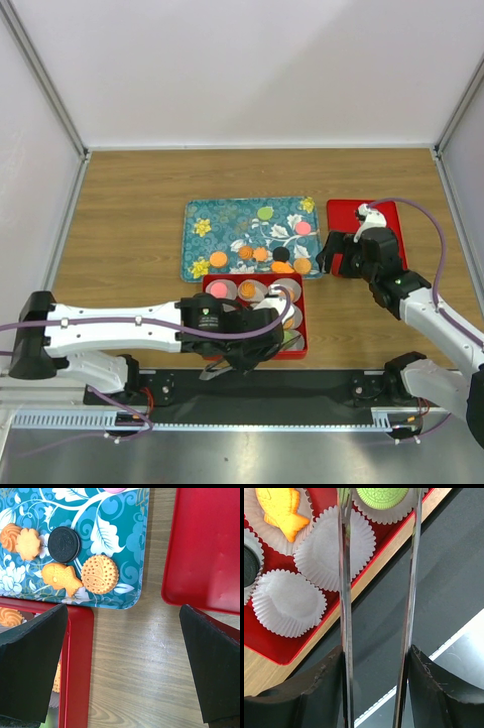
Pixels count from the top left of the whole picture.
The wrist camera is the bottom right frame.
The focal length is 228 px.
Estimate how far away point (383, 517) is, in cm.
20.7
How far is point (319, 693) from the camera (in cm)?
8.6
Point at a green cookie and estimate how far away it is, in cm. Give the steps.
Position in the image: (382, 493)
Edge pixels: (359, 495), (405, 495)
Size in pixels = 405 - 359 = 46 px
Physical size ~ 4.2 cm
Distance from the camera = focal length * physical size / size in pixels = 228 * 4.2 / 46 = 20.8 cm
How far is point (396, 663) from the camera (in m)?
0.307
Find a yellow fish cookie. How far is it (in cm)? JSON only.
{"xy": [280, 504], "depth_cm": 20.6}
